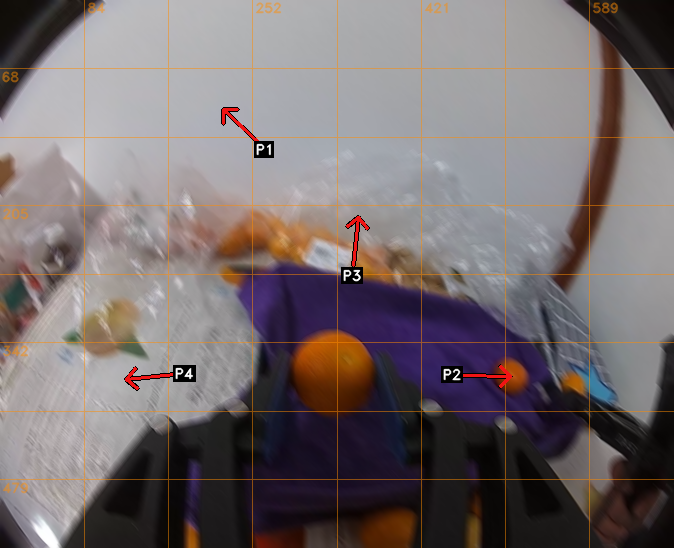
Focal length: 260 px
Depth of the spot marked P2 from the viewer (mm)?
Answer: 218
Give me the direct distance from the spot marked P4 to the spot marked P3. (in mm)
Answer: 330
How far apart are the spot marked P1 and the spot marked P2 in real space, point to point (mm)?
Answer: 509
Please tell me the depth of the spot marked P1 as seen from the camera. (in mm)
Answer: 288
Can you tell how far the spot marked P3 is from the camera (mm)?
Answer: 350
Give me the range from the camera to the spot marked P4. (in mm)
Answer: 135
